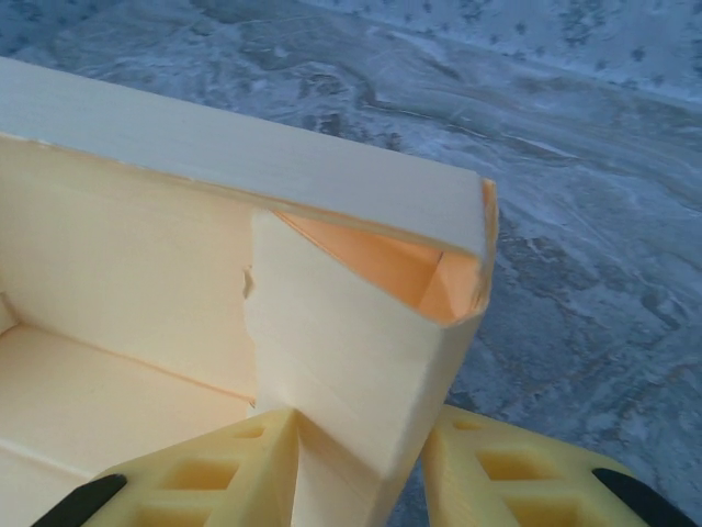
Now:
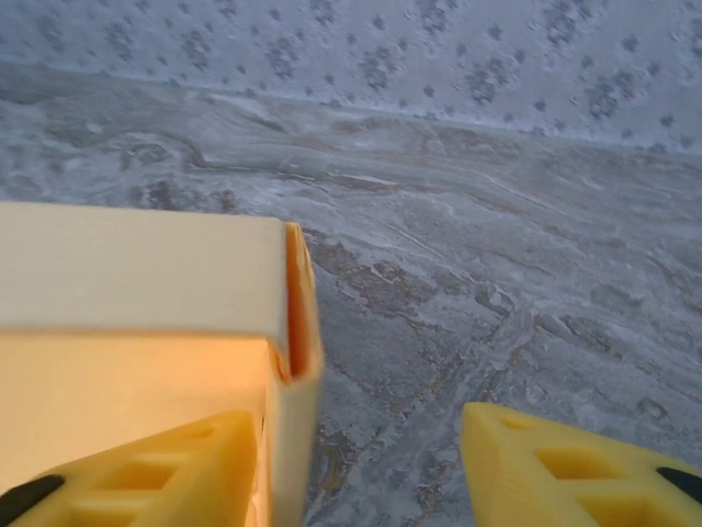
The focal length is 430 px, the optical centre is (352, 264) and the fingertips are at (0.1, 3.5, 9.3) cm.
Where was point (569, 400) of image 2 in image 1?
out of view
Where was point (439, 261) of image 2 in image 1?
[607, 251]
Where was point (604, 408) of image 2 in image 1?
out of view
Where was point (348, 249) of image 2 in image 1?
[507, 217]
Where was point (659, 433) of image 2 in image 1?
out of view
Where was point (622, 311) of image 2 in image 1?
out of view
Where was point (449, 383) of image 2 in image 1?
[590, 380]
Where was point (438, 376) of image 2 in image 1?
[579, 369]
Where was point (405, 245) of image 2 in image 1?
[571, 225]
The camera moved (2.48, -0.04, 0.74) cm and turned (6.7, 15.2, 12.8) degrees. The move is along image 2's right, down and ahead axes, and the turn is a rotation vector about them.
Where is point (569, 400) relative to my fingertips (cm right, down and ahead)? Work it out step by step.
Match in image 1: out of view, so can't triangulate
Depth by eye ≈ 24.1 cm
Right of the camera ≈ 12.3 cm
Down from the camera ≈ 7.7 cm
From the fingertips = (right, down, depth) - fingertips = (12.3, 7.7, 24.1) - (0.1, 3.5, 9.3) = (12.2, 4.2, 14.8) cm
Between the fingers? no
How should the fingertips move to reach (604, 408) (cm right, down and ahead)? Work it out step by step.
Match in image 1: out of view, so can't triangulate
Depth by eye ≈ 23.7 cm
Right of the camera ≈ 14.1 cm
Down from the camera ≈ 8.1 cm
From the fingertips = (right, down, depth) - fingertips = (14.1, 8.1, 23.7) - (0.1, 3.5, 9.3) = (14.0, 4.6, 14.4) cm
Between the fingers? no
